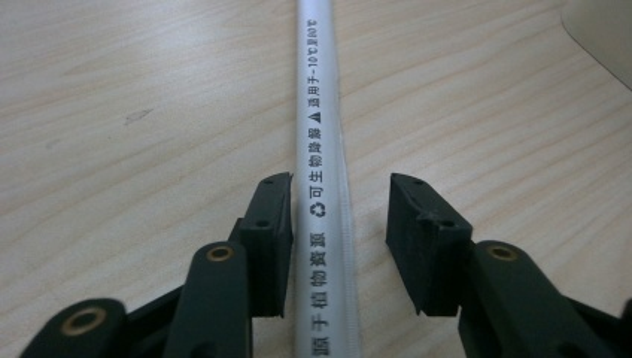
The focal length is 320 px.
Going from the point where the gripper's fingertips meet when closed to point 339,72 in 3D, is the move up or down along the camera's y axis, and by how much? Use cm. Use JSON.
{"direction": "up", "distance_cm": 5.5}

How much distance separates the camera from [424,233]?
2.90 inches

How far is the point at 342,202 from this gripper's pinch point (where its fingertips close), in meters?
0.002

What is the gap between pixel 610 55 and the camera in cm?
14.8

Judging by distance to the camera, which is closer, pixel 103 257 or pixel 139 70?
pixel 103 257

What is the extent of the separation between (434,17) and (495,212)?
0.352 ft

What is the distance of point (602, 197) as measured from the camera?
4.75 inches

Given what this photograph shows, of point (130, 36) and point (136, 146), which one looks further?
point (130, 36)

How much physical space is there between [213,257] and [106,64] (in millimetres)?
124

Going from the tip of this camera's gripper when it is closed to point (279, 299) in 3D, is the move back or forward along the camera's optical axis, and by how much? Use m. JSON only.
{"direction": "back", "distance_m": 0.039}

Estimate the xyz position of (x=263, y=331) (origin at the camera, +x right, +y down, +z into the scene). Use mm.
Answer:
(-16, 46, 96)

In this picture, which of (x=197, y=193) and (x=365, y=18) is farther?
(x=365, y=18)

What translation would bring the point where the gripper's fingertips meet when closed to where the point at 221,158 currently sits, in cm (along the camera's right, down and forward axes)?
(-4.6, -1.5, 0.9)

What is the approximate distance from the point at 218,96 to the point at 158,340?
0.333 ft

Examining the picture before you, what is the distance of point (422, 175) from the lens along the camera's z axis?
0.402ft

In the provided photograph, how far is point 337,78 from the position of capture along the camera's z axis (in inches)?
5.53

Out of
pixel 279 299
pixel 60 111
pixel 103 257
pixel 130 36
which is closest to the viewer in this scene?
pixel 279 299

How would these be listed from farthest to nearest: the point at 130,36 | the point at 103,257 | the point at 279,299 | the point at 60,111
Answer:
the point at 130,36
the point at 60,111
the point at 103,257
the point at 279,299

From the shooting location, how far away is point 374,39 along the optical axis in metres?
0.156

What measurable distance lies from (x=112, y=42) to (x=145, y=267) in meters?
0.110

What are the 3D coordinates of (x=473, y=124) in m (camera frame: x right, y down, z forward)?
(0.066, -0.023, 0.134)

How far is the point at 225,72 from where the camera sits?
14.3 centimetres

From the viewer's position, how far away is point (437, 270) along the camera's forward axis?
71 millimetres

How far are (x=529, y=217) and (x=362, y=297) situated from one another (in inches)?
2.69

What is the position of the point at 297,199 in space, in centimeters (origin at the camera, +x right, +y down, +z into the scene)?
(-0.6, 0.6, 9.6)

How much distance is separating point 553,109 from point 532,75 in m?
0.020

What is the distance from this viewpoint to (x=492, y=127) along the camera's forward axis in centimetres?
13.4
